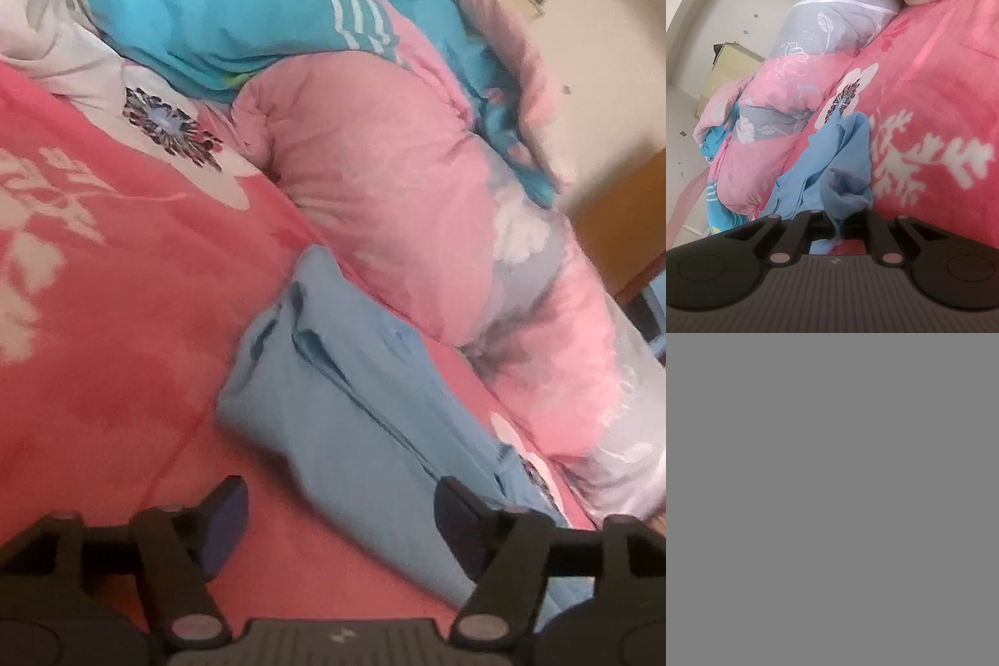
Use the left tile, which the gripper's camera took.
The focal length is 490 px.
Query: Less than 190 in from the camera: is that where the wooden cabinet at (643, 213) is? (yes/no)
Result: yes
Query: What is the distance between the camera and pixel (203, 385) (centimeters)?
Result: around 18.2 cm
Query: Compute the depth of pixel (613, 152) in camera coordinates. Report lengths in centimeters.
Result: around 235.2 cm
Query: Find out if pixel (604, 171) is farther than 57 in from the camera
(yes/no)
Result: yes
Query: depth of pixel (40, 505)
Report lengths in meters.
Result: around 0.095 m
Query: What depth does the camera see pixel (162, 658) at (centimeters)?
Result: around 5.0 cm
